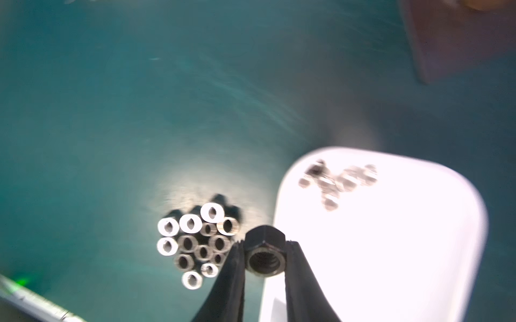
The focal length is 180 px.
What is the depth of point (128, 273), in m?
0.248
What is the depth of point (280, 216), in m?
0.220
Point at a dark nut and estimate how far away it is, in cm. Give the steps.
Position in the image: (264, 243)
Opposite edges: (264, 225), (265, 276)
Size in pixels = sqrt((265 - 264)^2 + (276 - 225)^2) = 51 px
Actual size ≈ 2.3 cm
Depth = focal length * actual size / size in pixels = 180 * 2.3 / 51 = 8.1 cm
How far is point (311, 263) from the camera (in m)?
0.223
